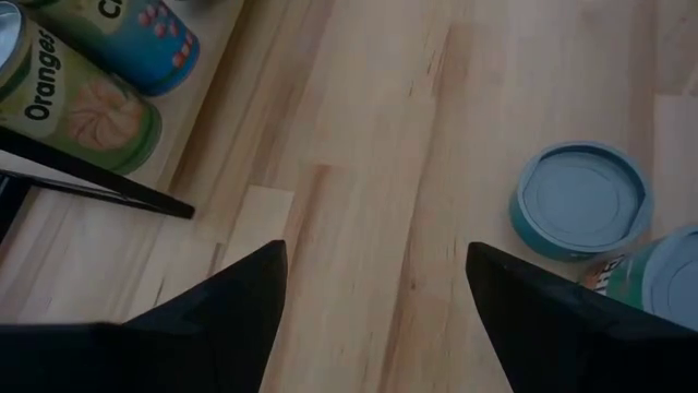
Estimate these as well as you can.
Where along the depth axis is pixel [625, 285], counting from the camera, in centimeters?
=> 14.3 cm from the camera.
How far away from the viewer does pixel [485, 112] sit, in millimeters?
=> Approximately 259 mm.
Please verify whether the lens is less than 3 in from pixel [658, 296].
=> no
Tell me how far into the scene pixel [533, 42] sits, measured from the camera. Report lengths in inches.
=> Somewhere near 10.5 in.
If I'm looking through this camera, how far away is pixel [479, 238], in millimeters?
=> 232 mm from the camera.
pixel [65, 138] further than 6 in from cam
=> yes
